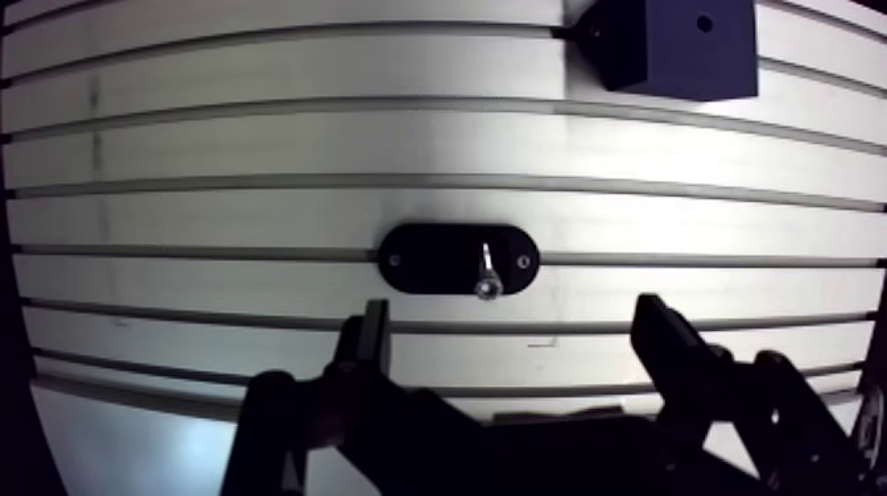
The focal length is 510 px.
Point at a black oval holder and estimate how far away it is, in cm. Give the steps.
Position in the image: (423, 257)
Edge pixels: (375, 257), (541, 263)
Span in the image = √((541 - 375)² + (263 - 257)²) = 166 px
Actual span ≈ 10.7 cm
Depth = focal length · actual span / span in the image = 510 · 10.7 / 166 = 32.9 cm
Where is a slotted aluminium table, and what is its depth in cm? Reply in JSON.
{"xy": [198, 158], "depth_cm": 32.6}
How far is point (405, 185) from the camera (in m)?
0.328
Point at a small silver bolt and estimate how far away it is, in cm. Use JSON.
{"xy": [486, 271], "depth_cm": 28.9}
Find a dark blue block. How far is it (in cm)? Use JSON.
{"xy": [679, 54], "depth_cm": 23.2}
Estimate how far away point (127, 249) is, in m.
0.347
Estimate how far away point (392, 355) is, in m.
0.351
